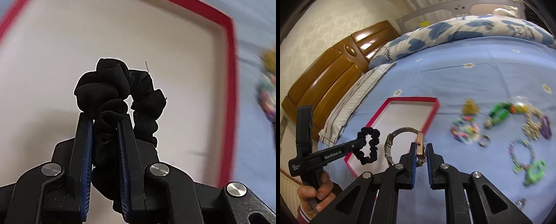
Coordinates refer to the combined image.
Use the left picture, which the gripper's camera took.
Operator: Is pixel (101,220) less than 35 centimetres out from the lens? True or false?
Robot: True
Operator: How much distance separates the camera from pixel (5,113)?
Robot: Approximately 17.4 centimetres
Operator: how far away is pixel (122,120) from the camera in this shot
Robot: Approximately 11.4 centimetres
Operator: In terms of depth, which comes first from the camera: the soft black fabric scrunchie at (119,98) or the red-rimmed white tray at (231,74)?
Robot: The soft black fabric scrunchie
Operator: What's the distance from my viewpoint to pixel (228,139)?
Robot: Approximately 20.8 centimetres
Operator: What's the depth of pixel (45,200) in this frame?
Robot: Approximately 7.2 centimetres
